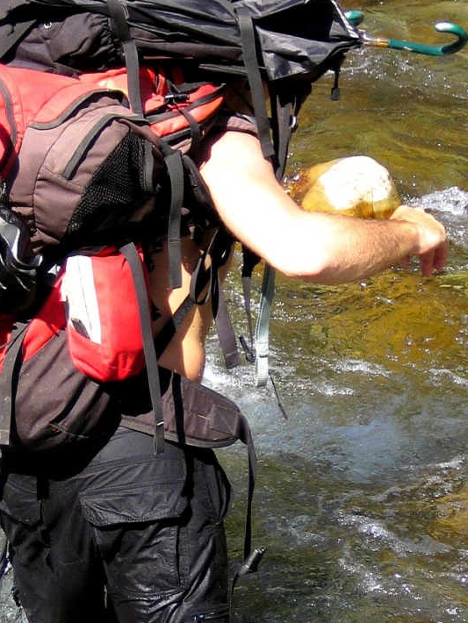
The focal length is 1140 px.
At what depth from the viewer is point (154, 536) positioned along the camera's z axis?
263cm

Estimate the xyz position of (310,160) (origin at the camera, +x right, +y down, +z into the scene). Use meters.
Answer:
(0.49, -0.96, 7.38)

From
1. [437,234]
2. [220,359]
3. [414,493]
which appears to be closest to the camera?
[437,234]

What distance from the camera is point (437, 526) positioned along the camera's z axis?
420cm

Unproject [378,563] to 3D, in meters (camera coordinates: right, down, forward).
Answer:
(0.51, 0.89, 3.98)

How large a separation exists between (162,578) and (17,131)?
1.08 m

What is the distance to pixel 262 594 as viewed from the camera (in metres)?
3.82

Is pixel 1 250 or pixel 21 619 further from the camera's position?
pixel 21 619

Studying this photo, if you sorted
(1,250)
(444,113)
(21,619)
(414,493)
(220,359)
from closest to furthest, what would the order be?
(1,250) < (21,619) < (414,493) < (220,359) < (444,113)

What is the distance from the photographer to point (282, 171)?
272 cm

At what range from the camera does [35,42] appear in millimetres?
2528

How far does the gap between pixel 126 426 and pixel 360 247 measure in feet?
2.25

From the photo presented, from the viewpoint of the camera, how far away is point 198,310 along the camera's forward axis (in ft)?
9.13

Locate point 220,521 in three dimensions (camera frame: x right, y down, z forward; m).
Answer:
(-0.03, 0.51, 2.74)

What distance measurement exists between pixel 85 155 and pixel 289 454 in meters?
2.69

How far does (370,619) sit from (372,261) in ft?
5.25

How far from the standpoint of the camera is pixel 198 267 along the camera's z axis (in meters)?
2.66

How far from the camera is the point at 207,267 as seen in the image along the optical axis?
2.68 metres

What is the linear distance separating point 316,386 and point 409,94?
4110 mm

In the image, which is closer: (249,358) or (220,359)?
(249,358)

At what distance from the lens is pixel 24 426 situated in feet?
8.23

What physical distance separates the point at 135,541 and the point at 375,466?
2.15 meters

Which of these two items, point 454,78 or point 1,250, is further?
point 454,78
